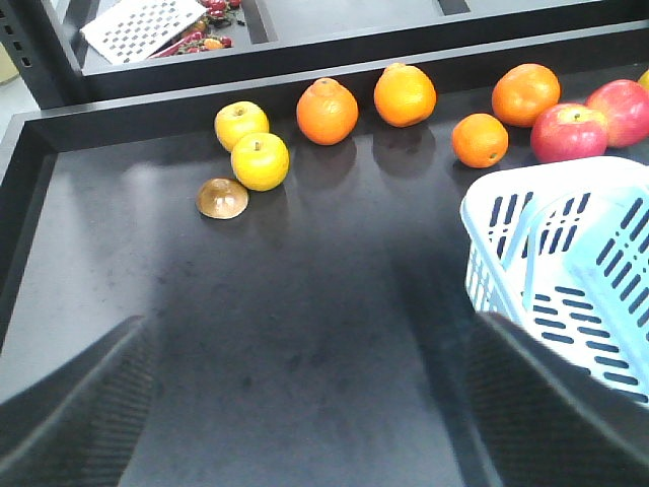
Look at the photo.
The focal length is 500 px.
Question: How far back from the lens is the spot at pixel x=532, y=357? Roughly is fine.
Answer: Around 9 cm.

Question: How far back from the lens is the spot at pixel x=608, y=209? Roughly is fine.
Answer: Around 54 cm.

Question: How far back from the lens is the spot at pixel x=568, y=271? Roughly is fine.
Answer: Around 59 cm.

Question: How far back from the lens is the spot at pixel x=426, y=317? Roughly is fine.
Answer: Around 57 cm.

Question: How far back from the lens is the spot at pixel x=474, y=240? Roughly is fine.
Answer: Around 47 cm.

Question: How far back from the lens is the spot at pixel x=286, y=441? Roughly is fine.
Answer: Around 49 cm.

